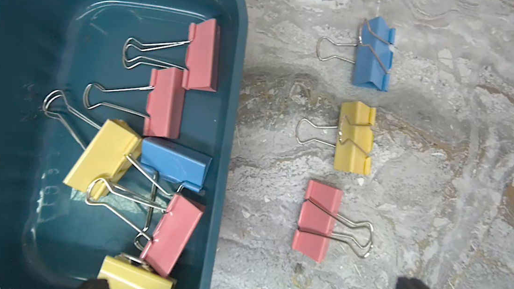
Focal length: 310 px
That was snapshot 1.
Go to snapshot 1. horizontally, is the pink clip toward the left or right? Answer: left
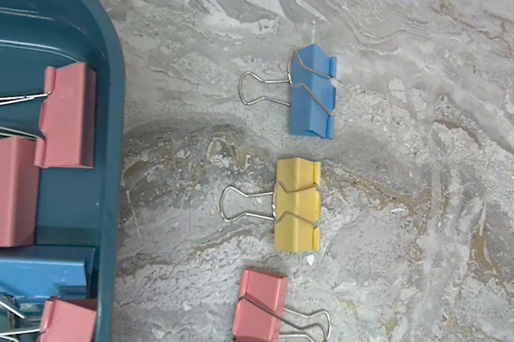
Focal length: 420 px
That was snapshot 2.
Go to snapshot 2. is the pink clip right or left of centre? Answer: left
